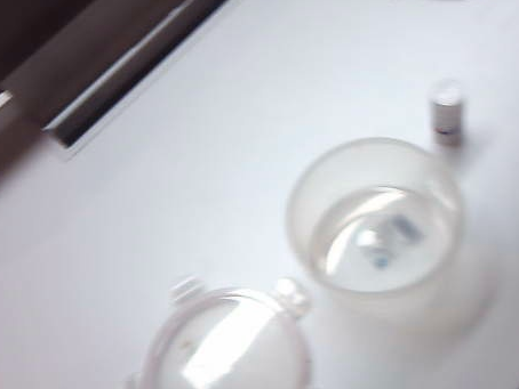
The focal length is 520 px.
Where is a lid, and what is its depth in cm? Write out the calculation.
Position in the image: (226, 372)
Edge pixels: (143, 375), (309, 369)
Apparent size = sqrt((309 - 143)^2 + (375 - 369)^2) = 166 px
Actual size: about 16.3 cm
Distance from the camera = focal length * actual size / apparent size = 520 * 16.3 / 166 = 51.1 cm
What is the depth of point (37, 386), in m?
0.523
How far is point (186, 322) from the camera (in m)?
0.518
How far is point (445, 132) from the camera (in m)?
0.532
